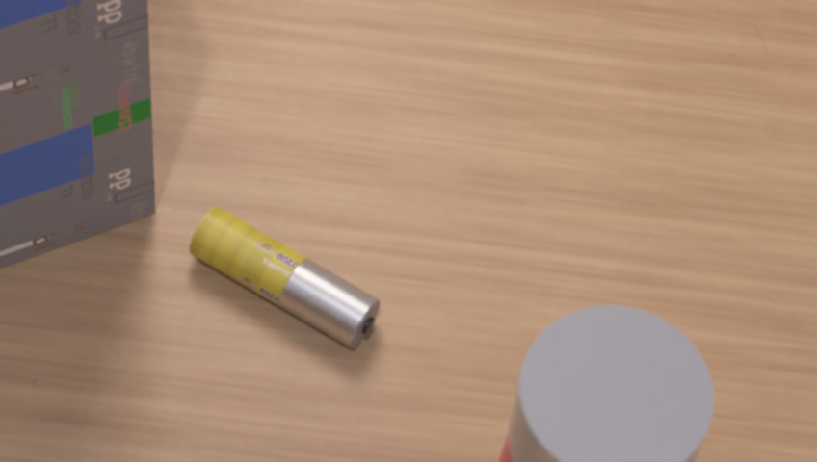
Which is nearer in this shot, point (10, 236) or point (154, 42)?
point (10, 236)

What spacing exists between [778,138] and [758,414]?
3.33 inches

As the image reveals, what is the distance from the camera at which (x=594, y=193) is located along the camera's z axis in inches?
26.28

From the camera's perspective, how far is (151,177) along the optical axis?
638 millimetres

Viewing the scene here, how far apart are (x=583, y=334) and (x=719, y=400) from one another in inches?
10.29

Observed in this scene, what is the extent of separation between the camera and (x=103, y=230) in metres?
0.650

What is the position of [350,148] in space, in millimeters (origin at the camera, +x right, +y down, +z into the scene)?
(-16, -22, 669)

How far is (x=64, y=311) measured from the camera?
63.9 cm

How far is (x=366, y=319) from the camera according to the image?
63.2 centimetres

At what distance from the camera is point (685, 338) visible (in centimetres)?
38.6

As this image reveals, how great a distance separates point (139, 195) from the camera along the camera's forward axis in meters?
0.643

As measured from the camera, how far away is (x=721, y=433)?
0.635m

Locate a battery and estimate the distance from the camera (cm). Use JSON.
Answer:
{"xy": [284, 276], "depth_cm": 63.3}

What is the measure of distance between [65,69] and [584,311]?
0.738ft

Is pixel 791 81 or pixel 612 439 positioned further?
pixel 791 81

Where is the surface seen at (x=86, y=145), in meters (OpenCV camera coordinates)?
(-0.079, -0.021, 0.611)

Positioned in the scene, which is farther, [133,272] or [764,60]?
[764,60]

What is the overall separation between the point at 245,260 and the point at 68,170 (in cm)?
5.1
